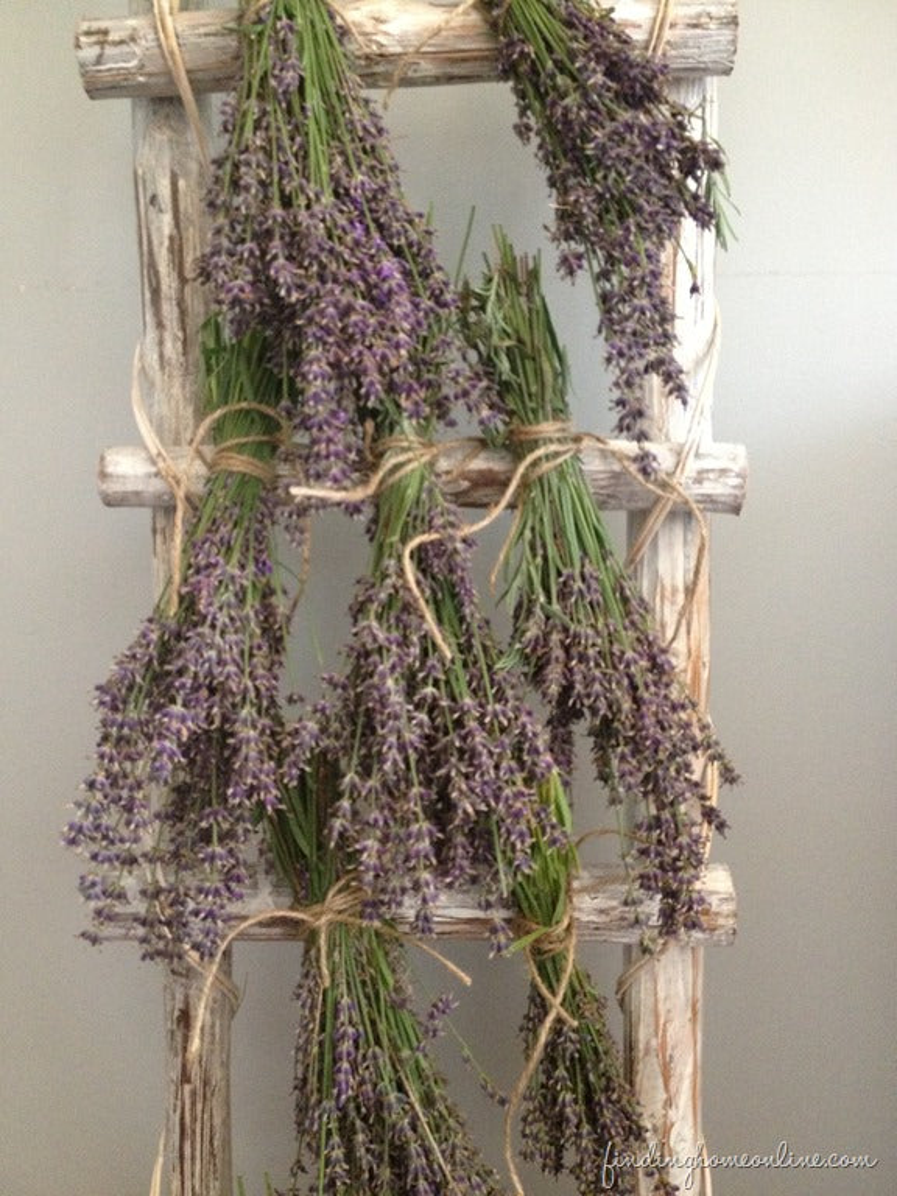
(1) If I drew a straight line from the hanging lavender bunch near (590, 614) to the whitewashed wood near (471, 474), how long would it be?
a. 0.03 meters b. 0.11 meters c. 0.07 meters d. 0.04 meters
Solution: b. 0.11 meters
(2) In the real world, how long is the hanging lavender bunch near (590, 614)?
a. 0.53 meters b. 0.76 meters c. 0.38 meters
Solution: c. 0.38 meters
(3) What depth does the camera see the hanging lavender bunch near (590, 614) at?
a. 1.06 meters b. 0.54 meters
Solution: a. 1.06 meters
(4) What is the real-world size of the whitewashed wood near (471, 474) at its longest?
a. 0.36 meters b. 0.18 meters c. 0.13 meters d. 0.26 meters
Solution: a. 0.36 meters
